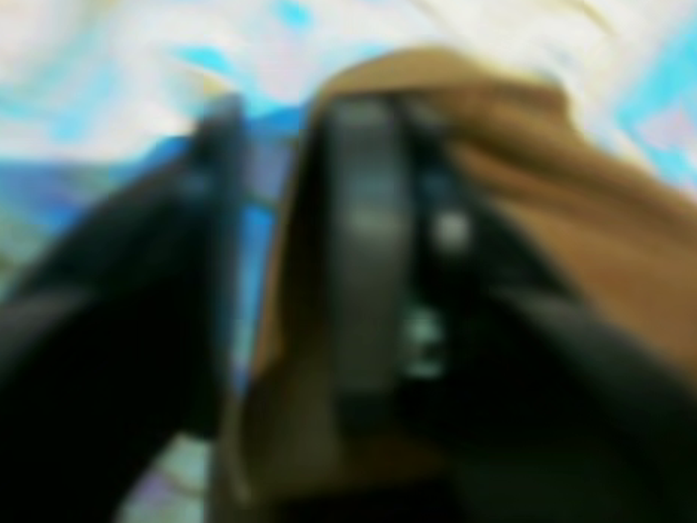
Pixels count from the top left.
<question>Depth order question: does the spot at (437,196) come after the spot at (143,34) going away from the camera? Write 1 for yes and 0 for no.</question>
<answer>0</answer>
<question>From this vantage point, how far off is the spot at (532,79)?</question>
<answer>180 mm</answer>
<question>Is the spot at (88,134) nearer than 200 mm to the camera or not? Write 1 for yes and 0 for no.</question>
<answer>1</answer>
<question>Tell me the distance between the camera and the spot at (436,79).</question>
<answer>172 mm</answer>
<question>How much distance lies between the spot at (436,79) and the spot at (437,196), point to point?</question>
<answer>82 mm</answer>
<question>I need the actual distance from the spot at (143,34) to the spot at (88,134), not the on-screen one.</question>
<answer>24 mm</answer>
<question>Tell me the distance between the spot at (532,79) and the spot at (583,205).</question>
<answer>32 mm</answer>
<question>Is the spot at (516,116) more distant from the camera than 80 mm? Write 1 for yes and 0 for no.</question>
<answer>1</answer>
